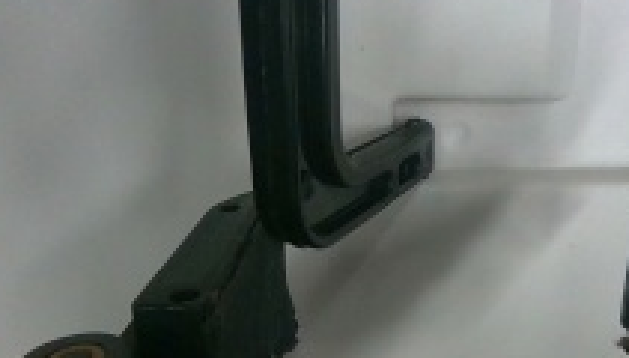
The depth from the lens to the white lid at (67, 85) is 12 centimeters.
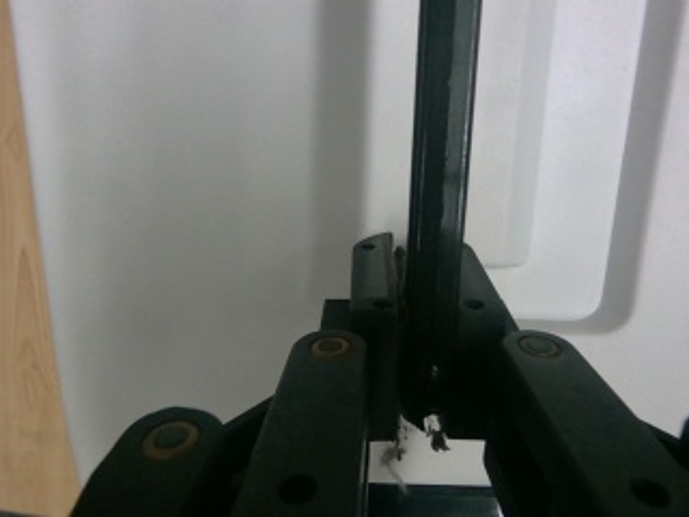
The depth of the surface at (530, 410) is 6 centimeters.
